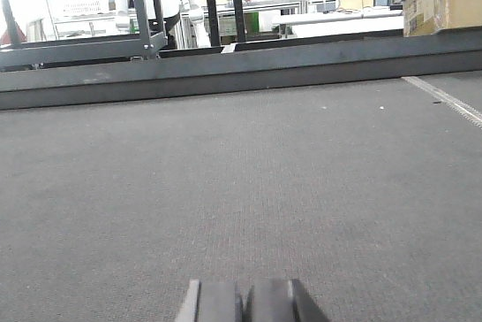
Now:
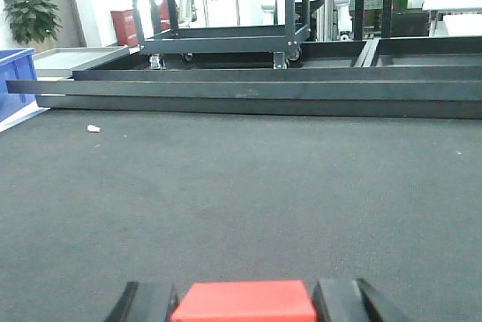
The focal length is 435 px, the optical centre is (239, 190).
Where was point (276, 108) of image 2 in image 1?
[133, 92]
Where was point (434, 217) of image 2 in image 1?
[311, 157]
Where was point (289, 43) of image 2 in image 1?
[145, 46]
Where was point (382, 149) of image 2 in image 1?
[250, 114]
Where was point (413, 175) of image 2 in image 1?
[284, 129]
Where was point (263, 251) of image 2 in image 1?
[122, 217]
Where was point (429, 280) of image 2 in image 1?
[316, 210]
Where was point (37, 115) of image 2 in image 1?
out of view
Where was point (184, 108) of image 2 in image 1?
[23, 103]
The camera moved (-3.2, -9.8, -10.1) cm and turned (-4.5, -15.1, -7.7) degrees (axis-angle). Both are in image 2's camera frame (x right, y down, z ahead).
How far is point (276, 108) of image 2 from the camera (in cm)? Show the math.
Same point in image 1: (133, 92)
Lens distortion: small
With the camera's turn undone = (133, 92) rotated by (4.5, 15.1, 7.7) degrees = (265, 52)
Shift in y = 52 - 108 = -56 px
Pixels from centre = 52 - 190 = -138 px
Depth = (focal length * move down - pixels from centre * move ahead) / shift = (435 * (-9.8) - (-138) * (-10.1)) / (-56) = (-4263 - 1393.8) / (-56) = -5656.8 / (-56) = 101.0 cm
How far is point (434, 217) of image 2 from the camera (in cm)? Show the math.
Same point in image 1: (311, 157)
Lens distortion: small
With the camera's turn undone = (311, 157) rotated by (4.5, 15.1, 7.7) degrees = (445, 137)
Shift in y = 137 - 217 = -80 px
Pixels from centre = 137 - 190 = -53 px
Depth = (focal length * move down - pixels from centre * move ahead) / shift = (435 * (-9.8) - (-53) * (-10.1)) / (-80) = (-4263 - 535.3) / (-80) = -4798.3 / (-80) = 60.0 cm
